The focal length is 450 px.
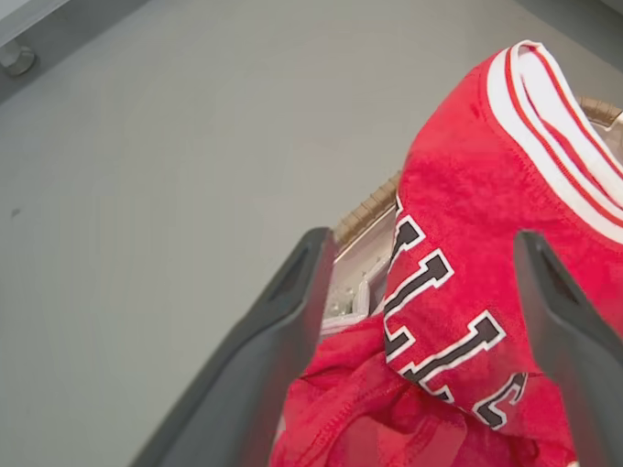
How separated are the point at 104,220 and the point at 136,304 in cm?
9.7

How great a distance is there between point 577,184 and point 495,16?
1.133ft

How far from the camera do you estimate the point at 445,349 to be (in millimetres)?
191

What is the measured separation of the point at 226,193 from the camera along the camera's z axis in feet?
1.509

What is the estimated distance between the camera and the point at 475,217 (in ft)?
0.653

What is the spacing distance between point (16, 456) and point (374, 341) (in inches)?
14.51

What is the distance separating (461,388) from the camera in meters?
0.188

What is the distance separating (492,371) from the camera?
0.182 m

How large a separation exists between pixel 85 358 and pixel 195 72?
308 millimetres

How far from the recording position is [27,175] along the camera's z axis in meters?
0.526

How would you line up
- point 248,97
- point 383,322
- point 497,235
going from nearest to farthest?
point 497,235
point 383,322
point 248,97

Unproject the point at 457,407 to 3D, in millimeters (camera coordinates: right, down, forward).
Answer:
(67, 81, 194)

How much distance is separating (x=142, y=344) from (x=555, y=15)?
525 mm

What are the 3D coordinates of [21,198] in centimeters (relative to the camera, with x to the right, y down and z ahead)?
(-29.1, -3.5, 51.7)

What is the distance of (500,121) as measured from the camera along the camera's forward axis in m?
0.208

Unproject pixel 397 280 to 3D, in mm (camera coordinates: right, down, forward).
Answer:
(40, 22, 207)

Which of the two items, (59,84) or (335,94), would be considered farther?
(59,84)

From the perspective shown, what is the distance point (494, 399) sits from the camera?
18.4cm

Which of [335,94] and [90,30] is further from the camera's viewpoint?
[90,30]

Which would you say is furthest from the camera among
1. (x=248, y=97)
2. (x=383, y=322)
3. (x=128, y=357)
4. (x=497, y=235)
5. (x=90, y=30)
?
(x=90, y=30)

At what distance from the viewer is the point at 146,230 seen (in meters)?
0.468

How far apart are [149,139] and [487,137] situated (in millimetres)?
391

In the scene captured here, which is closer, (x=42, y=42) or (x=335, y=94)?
(x=335, y=94)
